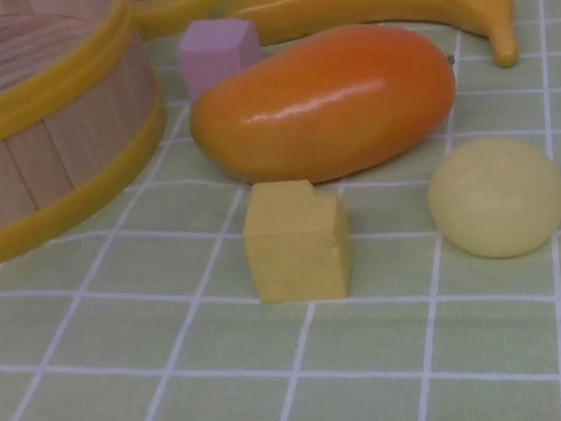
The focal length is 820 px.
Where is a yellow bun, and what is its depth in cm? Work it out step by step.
Location: (497, 183)
Opposite edges: (496, 137), (496, 257)
Span in pixels = 257 - 137 = 120 px
Actual span ≈ 4.9 cm
Distance = focal length · actual span / span in pixels = 820 · 4.9 / 120 = 33.5 cm
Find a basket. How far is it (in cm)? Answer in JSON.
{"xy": [7, 133], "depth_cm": 34.3}
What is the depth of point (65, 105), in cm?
35.9
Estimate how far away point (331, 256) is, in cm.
31.5
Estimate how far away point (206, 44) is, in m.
0.428
